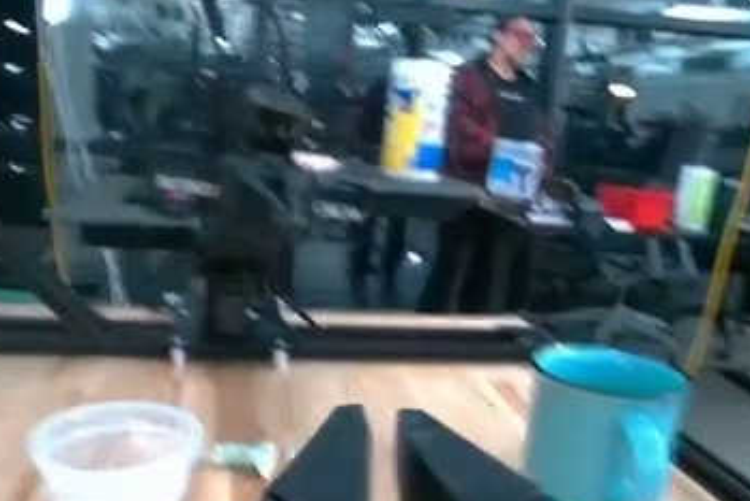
Q: From this vantage point, how far off is the container at (112, 450)?
a) 33 cm
b) 49 cm
c) 22 cm
d) 73 cm
A: b)
Q: From this vantage point, how far off is the teal mug at (609, 396)?
a) 14 cm
b) 25 cm
c) 8 cm
d) 45 cm
A: d)
Q: Looking through the gripper camera, what's the vertical distance between the gripper's aim line and the container at (112, 450)?
a) down 21 cm
b) up 21 cm
A: a)
Q: Does the container at (112, 450) lie left or right of the jaws?
a) right
b) left
A: b)
Q: The teal mug at (609, 396) sits on which side of the fingers, left or right?
a) right
b) left
A: a)
